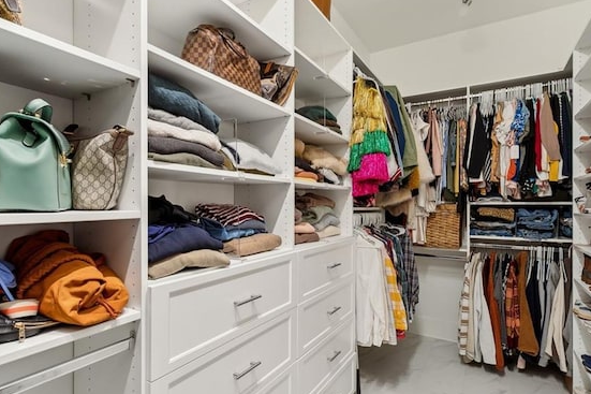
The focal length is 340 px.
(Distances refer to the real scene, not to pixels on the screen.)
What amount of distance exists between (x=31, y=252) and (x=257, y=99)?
0.87 metres

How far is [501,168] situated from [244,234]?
2.08 metres

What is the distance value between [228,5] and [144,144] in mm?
626

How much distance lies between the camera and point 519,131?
2441 millimetres

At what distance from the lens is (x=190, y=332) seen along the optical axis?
0.93 m

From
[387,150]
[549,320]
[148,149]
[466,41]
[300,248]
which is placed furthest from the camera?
[466,41]

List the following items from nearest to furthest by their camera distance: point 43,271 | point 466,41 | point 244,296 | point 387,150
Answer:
1. point 43,271
2. point 244,296
3. point 387,150
4. point 466,41

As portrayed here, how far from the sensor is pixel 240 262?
115cm

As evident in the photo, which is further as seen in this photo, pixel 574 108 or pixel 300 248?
pixel 574 108

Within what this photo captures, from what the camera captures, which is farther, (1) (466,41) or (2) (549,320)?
(1) (466,41)

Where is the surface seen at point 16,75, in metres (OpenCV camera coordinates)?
(-0.68, -0.30, 0.81)

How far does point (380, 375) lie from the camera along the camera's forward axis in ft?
7.90

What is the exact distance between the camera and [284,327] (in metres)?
1.34

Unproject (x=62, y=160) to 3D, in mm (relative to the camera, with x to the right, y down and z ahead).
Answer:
(-515, -80, 730)

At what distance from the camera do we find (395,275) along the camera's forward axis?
208 cm

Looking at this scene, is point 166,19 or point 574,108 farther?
point 574,108

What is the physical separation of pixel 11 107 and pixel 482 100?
9.71 feet

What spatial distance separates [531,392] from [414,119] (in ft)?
6.90

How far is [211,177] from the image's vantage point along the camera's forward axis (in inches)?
45.1

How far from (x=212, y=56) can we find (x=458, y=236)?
2.43m

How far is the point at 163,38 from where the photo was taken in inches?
52.5

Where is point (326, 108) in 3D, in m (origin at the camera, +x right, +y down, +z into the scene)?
(0.19, -0.55, 2.15)

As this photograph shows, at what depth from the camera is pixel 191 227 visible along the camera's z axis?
1048mm
